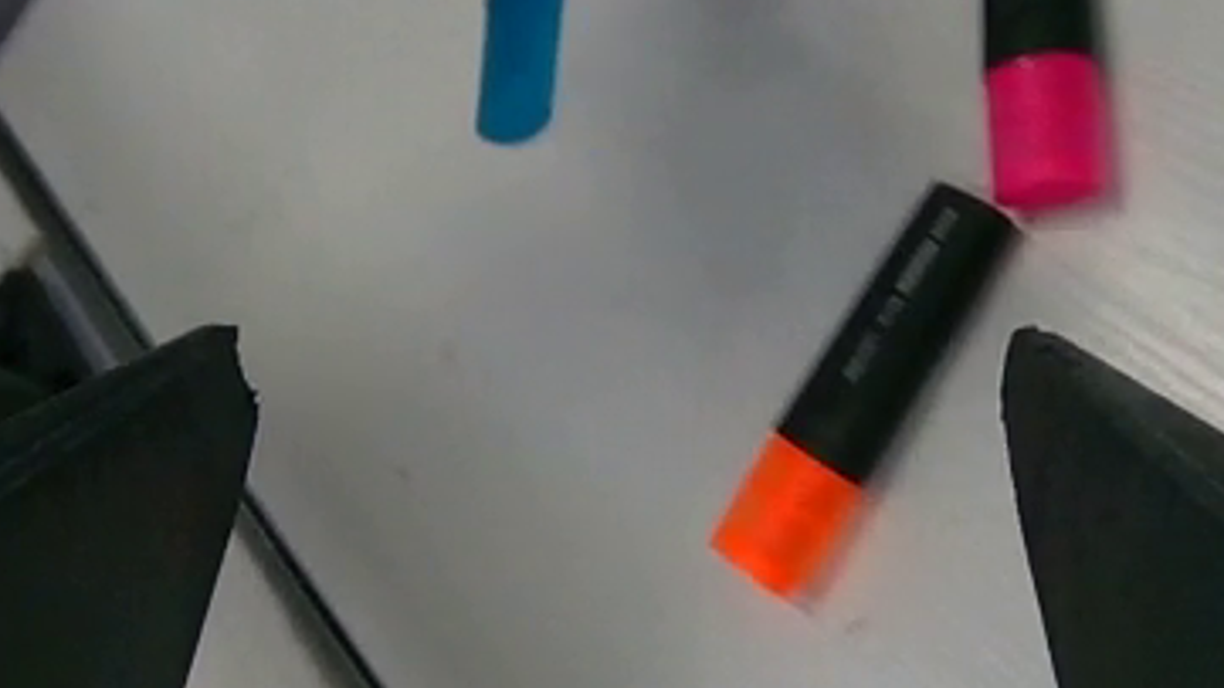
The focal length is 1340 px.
What is the real-world size of the orange-capped highlighter at 784,527 at its longest? Tell me briefly.
Maybe 10.2 cm.
open gripper how much for the orange-capped highlighter at 784,527? Tell me briefly.
It measures about 2.4 cm.
Taking depth into account, what's the distance between the orange-capped highlighter at 784,527 and the pink-capped highlighter at 1045,99? Tell me briefly.
Looks like 11.6 cm.
What is the distance between the camera and the orange-capped highlighter at 784,527? Tell me briefly.
It's 30.8 cm away.
